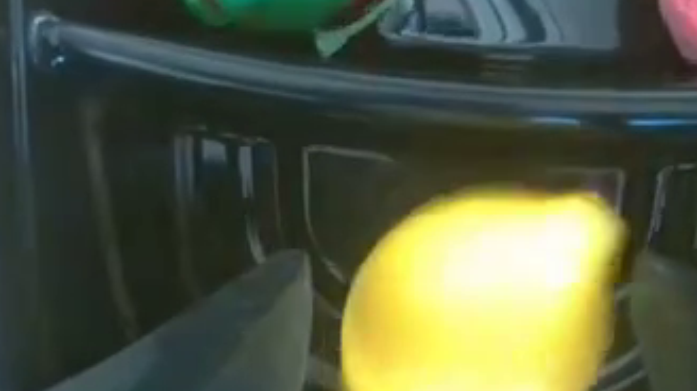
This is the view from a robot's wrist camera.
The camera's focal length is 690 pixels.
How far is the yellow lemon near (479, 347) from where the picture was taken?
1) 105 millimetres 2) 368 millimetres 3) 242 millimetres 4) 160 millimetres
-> 1
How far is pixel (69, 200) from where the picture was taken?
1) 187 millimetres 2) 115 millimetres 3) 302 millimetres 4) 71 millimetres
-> 2
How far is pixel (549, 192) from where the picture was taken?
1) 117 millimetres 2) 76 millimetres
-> 1
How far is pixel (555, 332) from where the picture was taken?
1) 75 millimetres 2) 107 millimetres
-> 2
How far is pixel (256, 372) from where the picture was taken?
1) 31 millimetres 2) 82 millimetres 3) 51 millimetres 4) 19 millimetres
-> 2
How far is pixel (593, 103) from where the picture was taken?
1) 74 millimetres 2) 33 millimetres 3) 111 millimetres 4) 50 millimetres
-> 3
